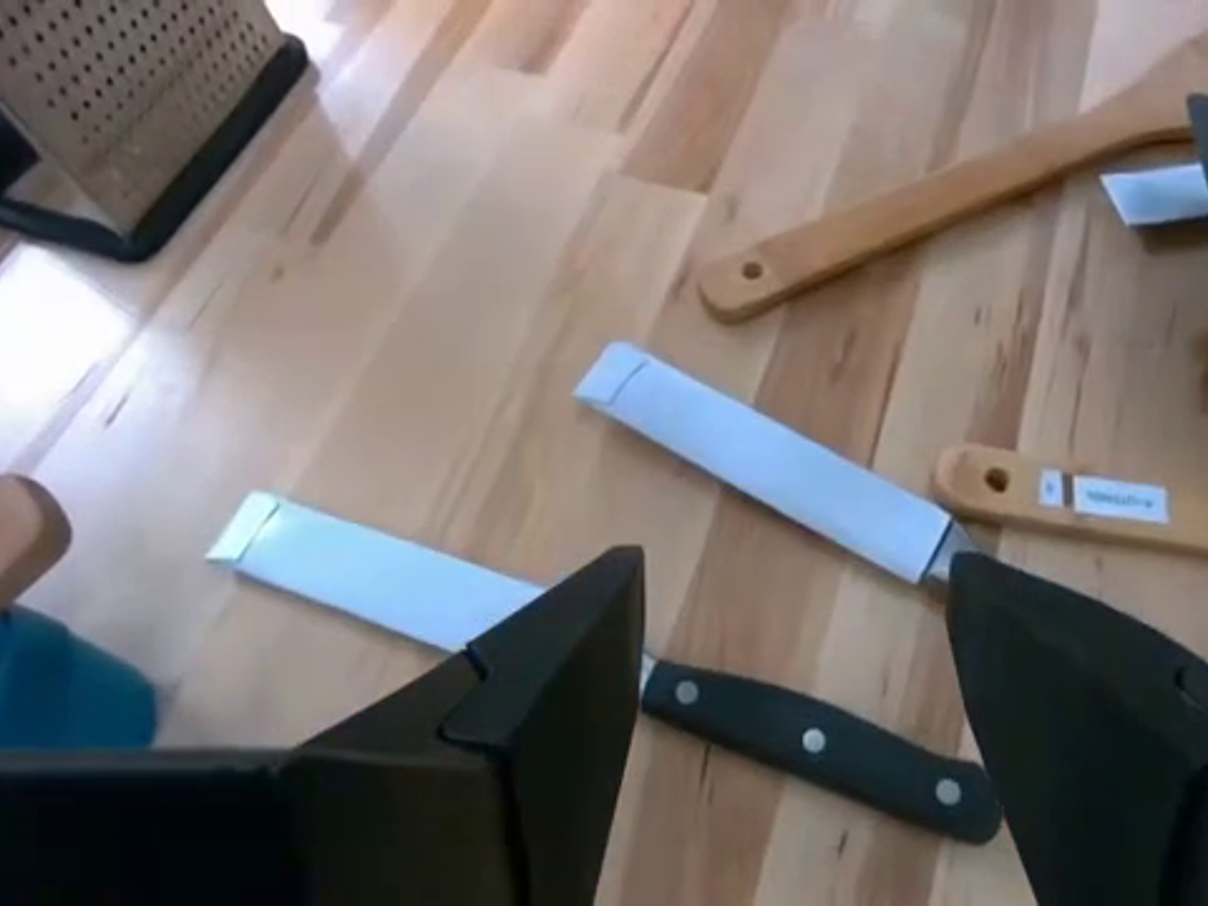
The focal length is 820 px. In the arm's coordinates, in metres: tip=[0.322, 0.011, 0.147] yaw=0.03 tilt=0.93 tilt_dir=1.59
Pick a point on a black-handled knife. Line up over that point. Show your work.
Black-handled knife: at (814, 743)
Where the gripper would land: (757, 802)
Gap right in the picture ≈ 0.015 m
Gap up in the picture ≈ 0.013 m
Picture right, in the arm's axes = (cos(yaw), sin(yaw)) = (cos(0.03), sin(0.03)) = (1.000, 0.030)
Picture up, in the arm's axes = (-sin(yaw), cos(yaw)) = (-0.030, 1.000)
Move = gap right × picture right + gap up × picture up = 0.015 × (1.000, 0.030) + 0.013 × (-0.030, 1.000) = (0.015, 0.013) m
Target = tip + move = (0.322, 0.011) + (0.015, 0.013) = (0.337, 0.024) m
Length of the move = √(0.015² + 0.013²) = 0.01985 m
Lined up before moving (within 0.02 m)? 0.01985 < 0.02, so yes
